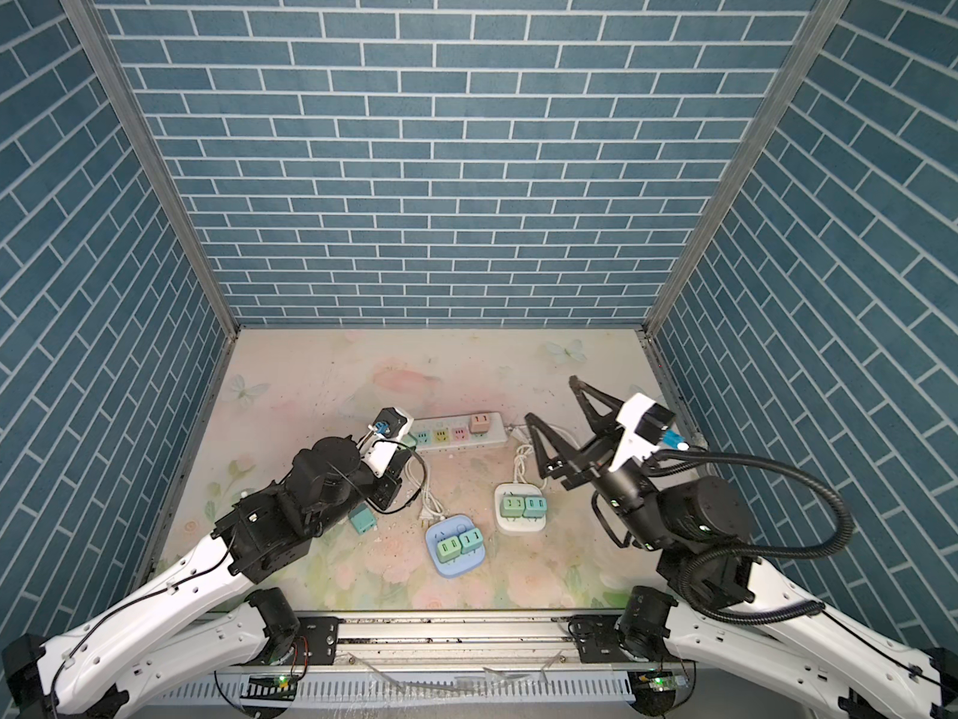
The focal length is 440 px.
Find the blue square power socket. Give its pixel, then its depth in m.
(470, 562), 0.813 m
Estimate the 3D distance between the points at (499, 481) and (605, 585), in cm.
26.7
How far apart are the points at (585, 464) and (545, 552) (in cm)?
43.2
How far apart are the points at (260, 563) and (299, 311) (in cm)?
86.9
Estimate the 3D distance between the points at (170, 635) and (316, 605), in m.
0.379
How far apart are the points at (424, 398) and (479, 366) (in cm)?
17.8
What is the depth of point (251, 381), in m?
1.113
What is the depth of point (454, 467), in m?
0.962
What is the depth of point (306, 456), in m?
0.488
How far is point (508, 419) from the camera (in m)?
1.041
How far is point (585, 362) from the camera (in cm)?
116.8
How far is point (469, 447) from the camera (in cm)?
97.7
